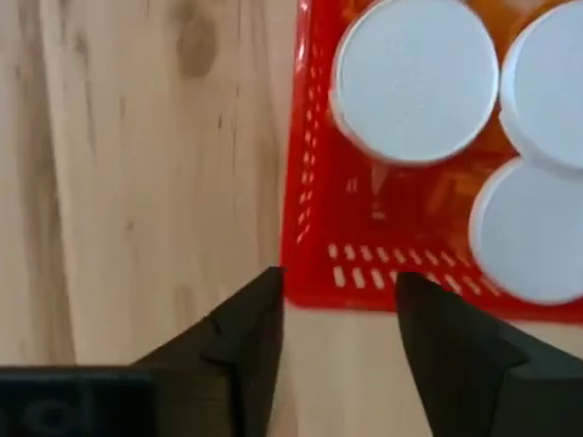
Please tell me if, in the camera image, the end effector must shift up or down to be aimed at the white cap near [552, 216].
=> up
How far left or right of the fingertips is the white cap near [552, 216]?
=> right 5.9 cm
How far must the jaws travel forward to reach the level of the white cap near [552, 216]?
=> about 0.9 cm
